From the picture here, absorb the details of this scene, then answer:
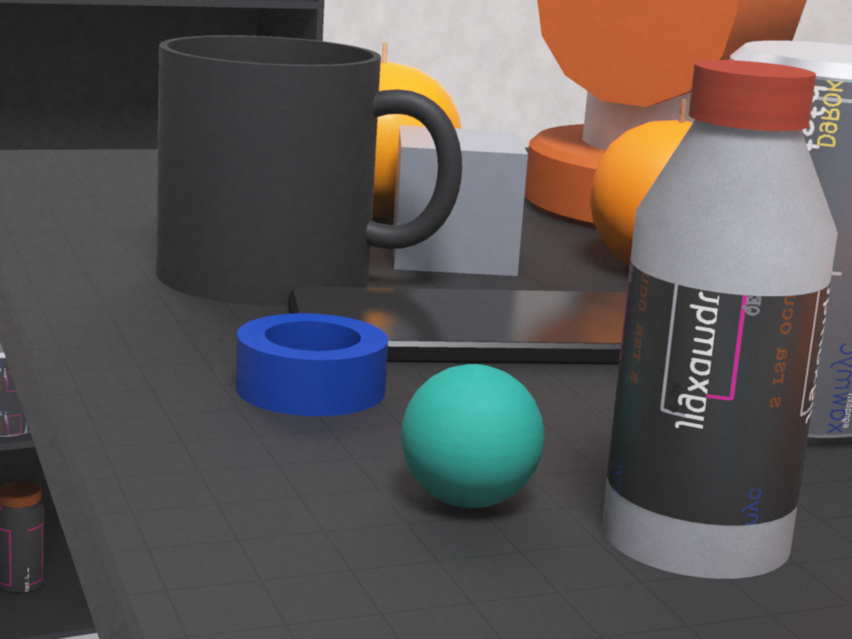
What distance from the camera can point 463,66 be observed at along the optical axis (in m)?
3.22

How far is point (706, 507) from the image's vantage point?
387mm

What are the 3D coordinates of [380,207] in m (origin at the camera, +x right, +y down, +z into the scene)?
(-0.022, -0.054, 0.732)

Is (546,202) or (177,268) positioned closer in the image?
(177,268)

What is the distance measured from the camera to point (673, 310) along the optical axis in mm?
378

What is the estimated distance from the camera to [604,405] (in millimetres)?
513

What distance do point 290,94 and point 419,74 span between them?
170mm

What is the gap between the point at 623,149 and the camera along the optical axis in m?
0.66

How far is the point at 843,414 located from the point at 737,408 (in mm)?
120

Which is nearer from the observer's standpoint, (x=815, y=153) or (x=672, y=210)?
(x=672, y=210)

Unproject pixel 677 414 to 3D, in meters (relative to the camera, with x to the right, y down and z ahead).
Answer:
(0.063, 0.024, 0.383)

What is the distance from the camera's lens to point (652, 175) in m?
0.65

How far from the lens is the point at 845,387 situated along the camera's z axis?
48.2 centimetres

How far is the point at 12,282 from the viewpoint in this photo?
60.6cm

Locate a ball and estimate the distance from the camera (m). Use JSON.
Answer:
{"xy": [472, 436], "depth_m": 0.403}

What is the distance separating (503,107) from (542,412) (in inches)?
111.30

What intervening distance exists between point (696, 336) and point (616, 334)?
188 mm

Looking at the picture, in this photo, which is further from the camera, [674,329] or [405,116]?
[405,116]
